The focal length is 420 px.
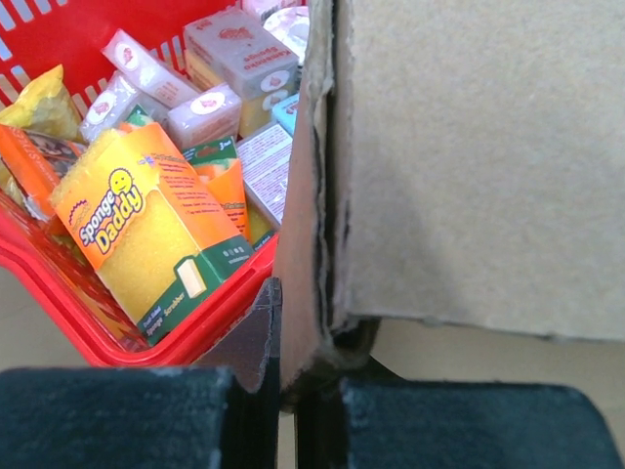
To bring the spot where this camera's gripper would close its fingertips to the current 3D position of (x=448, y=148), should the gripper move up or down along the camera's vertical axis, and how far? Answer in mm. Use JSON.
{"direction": "up", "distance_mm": 31}

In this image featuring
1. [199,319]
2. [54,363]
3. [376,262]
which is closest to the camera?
[376,262]

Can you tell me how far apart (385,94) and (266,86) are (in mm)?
376

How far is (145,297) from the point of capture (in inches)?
10.39

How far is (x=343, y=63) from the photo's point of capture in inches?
2.65

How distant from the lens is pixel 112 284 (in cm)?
27.0

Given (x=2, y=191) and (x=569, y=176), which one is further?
(x=2, y=191)

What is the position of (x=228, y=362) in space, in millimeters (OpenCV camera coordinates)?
(-16, 24, 78)

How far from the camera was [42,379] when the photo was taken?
3.2 centimetres

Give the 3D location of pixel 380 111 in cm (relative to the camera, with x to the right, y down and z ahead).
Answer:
(1.0, -1.8, 6.3)

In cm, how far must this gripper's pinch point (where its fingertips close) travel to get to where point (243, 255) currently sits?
14.2

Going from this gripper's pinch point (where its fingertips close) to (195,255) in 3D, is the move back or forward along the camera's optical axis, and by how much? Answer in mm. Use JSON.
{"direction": "forward", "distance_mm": 101}

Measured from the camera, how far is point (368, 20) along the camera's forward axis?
67mm

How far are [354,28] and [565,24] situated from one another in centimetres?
3.5

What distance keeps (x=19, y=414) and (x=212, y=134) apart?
0.40 meters

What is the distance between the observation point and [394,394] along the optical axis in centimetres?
3.3

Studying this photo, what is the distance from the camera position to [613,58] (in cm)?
6.9

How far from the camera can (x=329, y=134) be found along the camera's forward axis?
0.225 feet

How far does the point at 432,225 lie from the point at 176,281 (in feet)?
0.73

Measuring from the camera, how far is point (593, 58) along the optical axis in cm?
6.9

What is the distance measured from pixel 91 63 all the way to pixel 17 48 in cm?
6.6

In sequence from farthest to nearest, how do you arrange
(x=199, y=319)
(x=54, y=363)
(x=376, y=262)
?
1. (x=54, y=363)
2. (x=199, y=319)
3. (x=376, y=262)

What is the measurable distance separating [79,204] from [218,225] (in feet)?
0.30

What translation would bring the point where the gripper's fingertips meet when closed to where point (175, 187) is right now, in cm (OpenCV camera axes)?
(-8.1, -5.0, 12.2)

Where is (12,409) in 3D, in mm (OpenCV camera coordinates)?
(-22, 13, 30)

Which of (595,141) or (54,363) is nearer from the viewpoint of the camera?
(595,141)

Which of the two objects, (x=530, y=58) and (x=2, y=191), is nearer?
(x=530, y=58)
